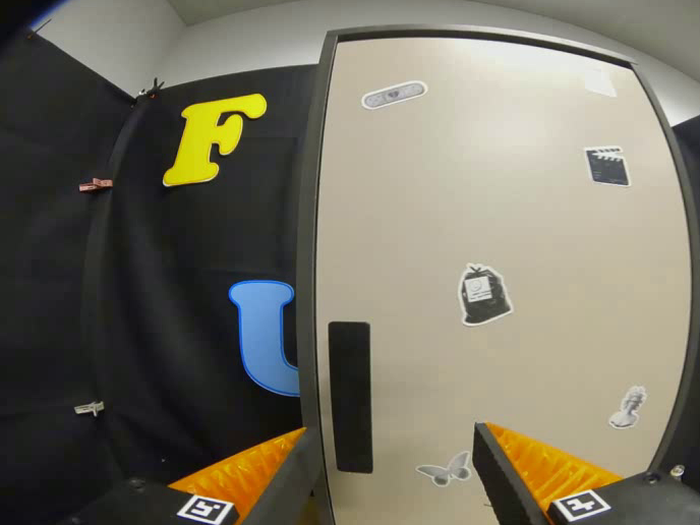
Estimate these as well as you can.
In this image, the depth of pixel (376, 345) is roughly 0.253 m.
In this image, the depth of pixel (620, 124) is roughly 0.225 m.
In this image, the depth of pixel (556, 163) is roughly 0.238 m.
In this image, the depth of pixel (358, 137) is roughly 0.273 m.
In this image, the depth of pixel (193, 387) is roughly 0.771 m.
